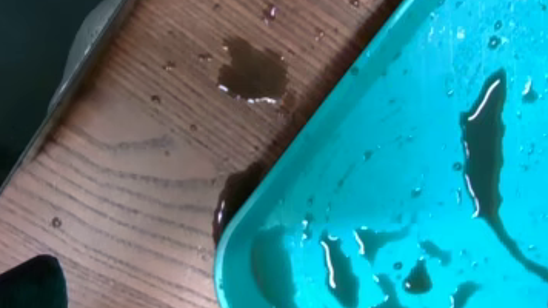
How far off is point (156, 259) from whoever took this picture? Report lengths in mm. approximately 239mm
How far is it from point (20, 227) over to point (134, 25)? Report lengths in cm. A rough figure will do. approximately 11cm
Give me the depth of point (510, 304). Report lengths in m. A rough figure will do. approximately 0.23m
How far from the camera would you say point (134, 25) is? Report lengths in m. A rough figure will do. approximately 0.21m
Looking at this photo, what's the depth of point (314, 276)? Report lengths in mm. approximately 234mm
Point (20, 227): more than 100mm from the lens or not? yes
